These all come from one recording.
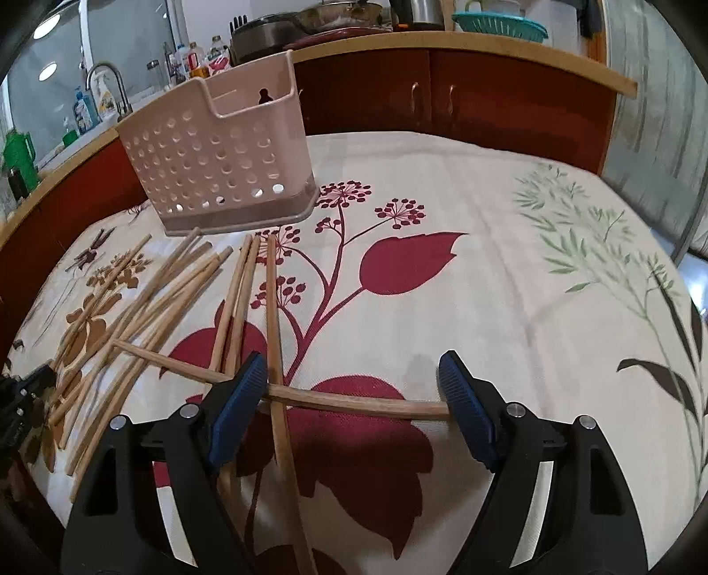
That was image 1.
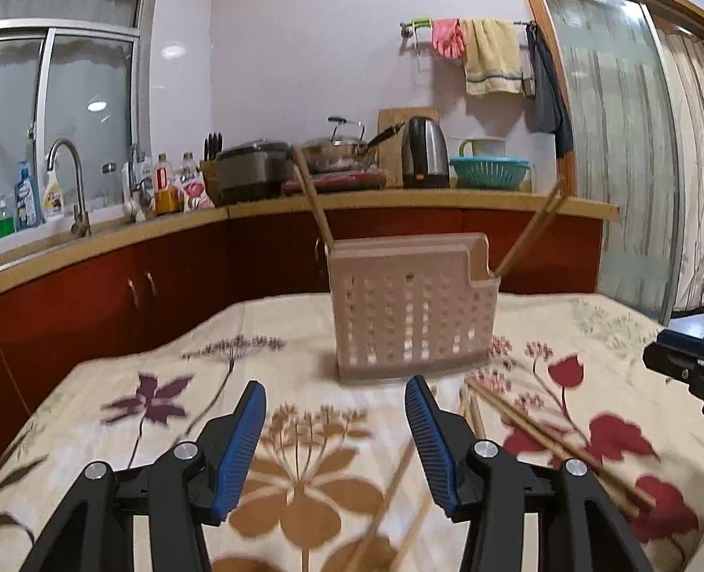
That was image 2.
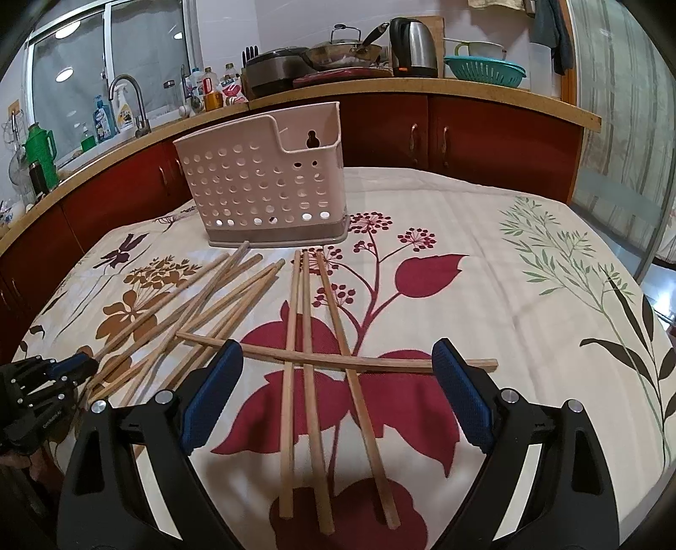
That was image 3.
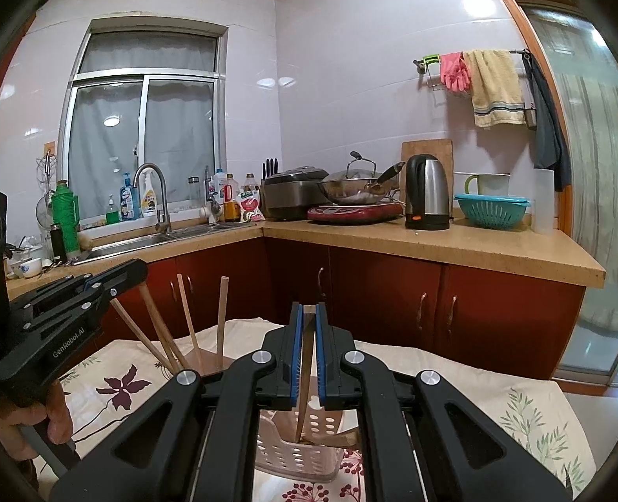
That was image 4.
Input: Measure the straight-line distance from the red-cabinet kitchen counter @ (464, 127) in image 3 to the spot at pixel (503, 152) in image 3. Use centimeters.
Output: approx. 11.0 centimetres
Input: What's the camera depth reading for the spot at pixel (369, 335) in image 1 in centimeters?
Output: approx. 14.4 centimetres
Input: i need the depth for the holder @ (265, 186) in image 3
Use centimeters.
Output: approx. 24.9 centimetres
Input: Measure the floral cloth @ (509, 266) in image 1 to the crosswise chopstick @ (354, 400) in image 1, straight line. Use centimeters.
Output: approx. 13.4 centimetres
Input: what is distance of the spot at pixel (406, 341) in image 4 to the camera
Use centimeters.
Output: approx. 58.5 centimetres
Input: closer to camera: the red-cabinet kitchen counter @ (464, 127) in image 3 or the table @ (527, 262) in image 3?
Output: the table
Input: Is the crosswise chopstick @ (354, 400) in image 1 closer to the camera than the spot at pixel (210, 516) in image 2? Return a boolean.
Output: false
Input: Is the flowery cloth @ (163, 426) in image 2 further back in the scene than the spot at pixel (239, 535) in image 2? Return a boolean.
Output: true
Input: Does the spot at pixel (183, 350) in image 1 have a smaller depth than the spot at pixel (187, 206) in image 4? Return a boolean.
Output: true
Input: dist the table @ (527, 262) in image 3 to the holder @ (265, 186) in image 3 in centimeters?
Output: approx. 28.9 centimetres
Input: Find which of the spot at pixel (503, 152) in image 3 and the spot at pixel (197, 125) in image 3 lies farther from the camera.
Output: the spot at pixel (197, 125) in image 3
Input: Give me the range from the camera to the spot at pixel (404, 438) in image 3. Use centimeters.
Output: approx. 12.4 centimetres
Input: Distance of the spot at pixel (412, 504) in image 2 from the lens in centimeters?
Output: approx. 18.9 centimetres
